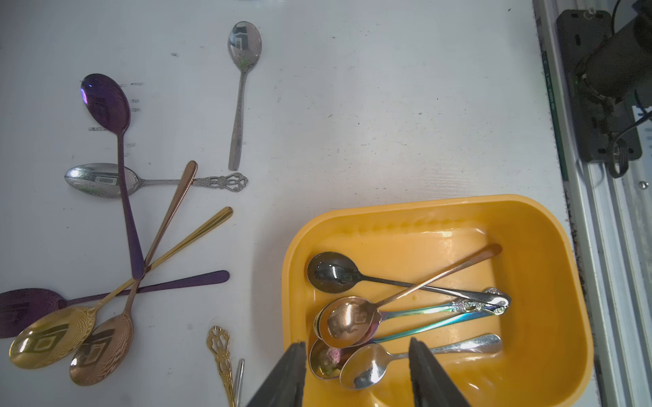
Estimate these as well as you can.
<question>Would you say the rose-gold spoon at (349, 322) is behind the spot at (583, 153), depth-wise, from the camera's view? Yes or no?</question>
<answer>No.</answer>
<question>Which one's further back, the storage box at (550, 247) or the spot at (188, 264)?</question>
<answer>The spot at (188, 264).</answer>
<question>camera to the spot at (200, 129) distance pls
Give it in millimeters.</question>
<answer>About 267 millimeters.</answer>
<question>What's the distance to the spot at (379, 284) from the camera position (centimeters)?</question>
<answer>About 24.4 centimeters.</answer>
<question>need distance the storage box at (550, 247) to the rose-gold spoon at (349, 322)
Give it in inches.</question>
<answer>About 7.7 inches.</answer>
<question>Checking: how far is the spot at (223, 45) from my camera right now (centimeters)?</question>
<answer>About 28.7 centimeters.</answer>
